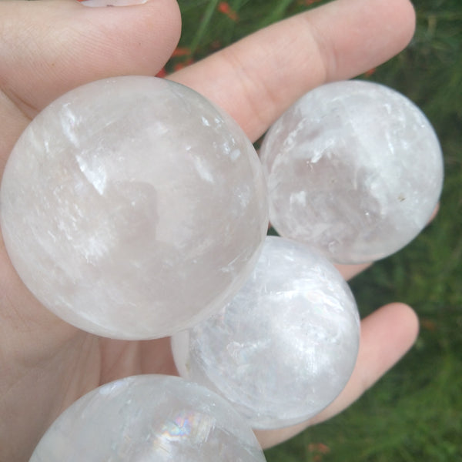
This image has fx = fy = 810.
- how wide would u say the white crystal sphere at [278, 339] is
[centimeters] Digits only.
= 4.1
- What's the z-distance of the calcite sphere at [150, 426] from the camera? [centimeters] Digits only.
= 17.4
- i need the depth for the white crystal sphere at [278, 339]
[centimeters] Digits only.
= 19.5
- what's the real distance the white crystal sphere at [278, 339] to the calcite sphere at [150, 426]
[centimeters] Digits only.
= 3.9
